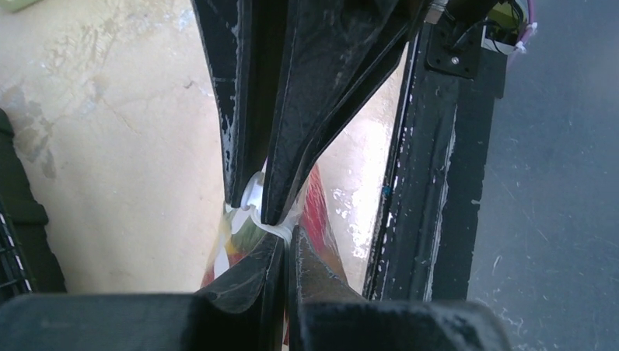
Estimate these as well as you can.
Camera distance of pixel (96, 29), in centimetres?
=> 39.4 cm
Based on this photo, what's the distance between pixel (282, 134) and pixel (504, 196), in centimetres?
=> 41.8 cm
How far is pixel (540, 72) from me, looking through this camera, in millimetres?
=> 457 mm
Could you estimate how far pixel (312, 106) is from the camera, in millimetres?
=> 81 mm
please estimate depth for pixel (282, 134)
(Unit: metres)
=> 0.090 m
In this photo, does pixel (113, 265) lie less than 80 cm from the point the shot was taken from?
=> Yes
